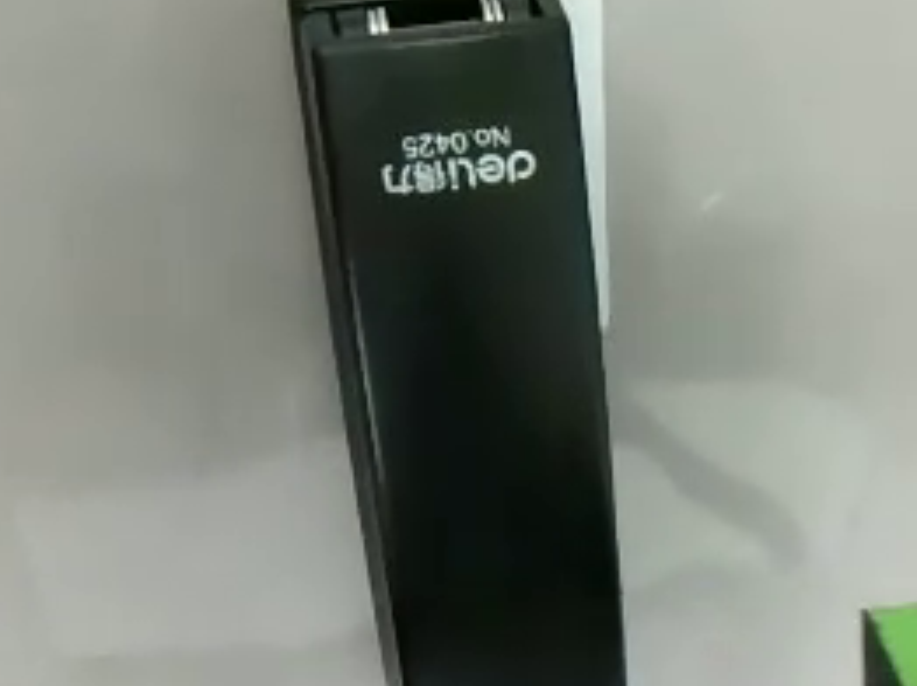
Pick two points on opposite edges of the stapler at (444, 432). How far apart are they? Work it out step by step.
True span ≈ 2.8 cm
Opposite edges: (353, 445), (606, 411)
Apparent span = √((606 − 353)² + (445 − 411)²) = 255 px
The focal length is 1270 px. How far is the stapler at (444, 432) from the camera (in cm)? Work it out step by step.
Depth = focal length × true span / apparent span = 1270 × 2.8 / 255 = 13.9 cm
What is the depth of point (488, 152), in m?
0.126
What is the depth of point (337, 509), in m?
0.189
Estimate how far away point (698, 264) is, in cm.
18.2
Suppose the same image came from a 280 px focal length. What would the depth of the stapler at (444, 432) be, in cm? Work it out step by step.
Depth = focal length × true span / apparent span = 280 × 2.8 / 255 = 3.1 cm
